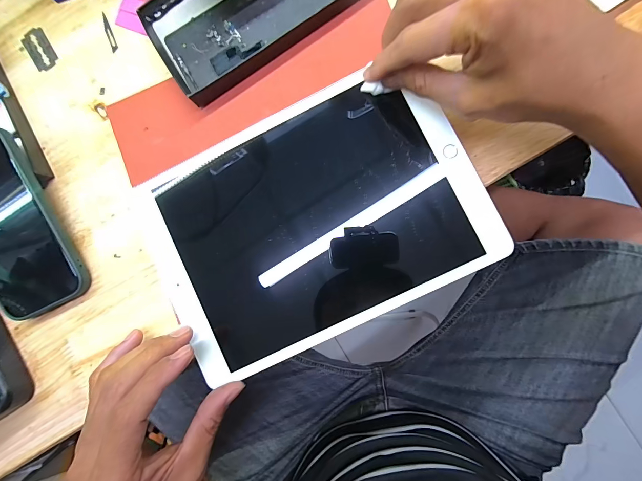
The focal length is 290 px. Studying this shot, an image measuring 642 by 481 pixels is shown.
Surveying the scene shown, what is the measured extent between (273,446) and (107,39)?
46.9 cm

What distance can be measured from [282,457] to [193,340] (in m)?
0.250

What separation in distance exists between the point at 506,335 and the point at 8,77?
0.602 meters

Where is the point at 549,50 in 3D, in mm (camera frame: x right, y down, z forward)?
(114, -95, 146)

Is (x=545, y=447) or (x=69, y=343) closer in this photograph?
(x=69, y=343)

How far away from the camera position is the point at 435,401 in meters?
0.381

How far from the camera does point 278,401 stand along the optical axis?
394 millimetres

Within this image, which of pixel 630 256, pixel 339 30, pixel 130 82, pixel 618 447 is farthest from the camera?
pixel 618 447

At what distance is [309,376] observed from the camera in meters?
0.419

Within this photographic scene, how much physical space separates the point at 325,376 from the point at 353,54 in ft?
1.307

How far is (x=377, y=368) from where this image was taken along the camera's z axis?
1.463 ft

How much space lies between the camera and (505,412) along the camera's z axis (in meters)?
0.360

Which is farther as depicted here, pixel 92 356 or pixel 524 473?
pixel 524 473

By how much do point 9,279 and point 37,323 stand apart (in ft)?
0.697

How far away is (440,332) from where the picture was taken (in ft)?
1.427

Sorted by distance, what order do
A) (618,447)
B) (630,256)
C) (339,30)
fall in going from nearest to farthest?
(339,30) < (630,256) < (618,447)

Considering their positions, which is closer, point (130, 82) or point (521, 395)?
point (130, 82)

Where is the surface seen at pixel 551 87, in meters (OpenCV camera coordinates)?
(0.122, -0.081, 0.154)

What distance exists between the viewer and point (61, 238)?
23.8 cm

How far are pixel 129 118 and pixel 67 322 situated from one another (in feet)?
0.596

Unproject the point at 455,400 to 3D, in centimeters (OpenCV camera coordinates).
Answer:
(17.5, 20.8, 37.8)

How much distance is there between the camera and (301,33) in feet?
0.752

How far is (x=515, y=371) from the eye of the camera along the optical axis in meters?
0.369
